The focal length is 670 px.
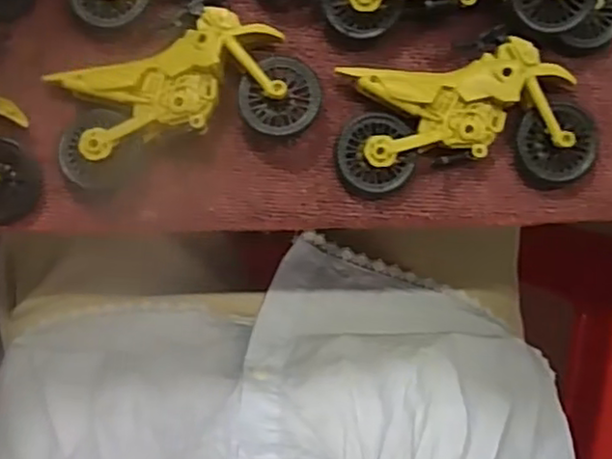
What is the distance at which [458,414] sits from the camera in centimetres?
43.4

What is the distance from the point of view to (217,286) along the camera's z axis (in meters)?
0.46

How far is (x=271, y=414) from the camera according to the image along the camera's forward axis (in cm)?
40.4

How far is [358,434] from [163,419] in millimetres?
115

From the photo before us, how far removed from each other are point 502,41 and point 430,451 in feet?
0.81

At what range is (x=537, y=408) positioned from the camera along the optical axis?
486 millimetres

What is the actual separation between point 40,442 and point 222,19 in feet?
0.94

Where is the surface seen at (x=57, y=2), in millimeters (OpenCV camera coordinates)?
(-116, -106, 303)

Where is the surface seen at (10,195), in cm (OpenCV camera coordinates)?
(-13.3, -1.6, 29.4)

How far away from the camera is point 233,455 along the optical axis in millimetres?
371

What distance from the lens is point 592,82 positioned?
0.32 metres

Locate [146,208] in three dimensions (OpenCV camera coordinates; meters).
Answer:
(-0.075, -0.010, 0.307)

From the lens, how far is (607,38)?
0.32 metres

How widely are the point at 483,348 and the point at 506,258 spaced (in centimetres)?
10.9

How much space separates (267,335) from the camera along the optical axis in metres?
0.45

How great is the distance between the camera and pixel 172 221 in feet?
1.02
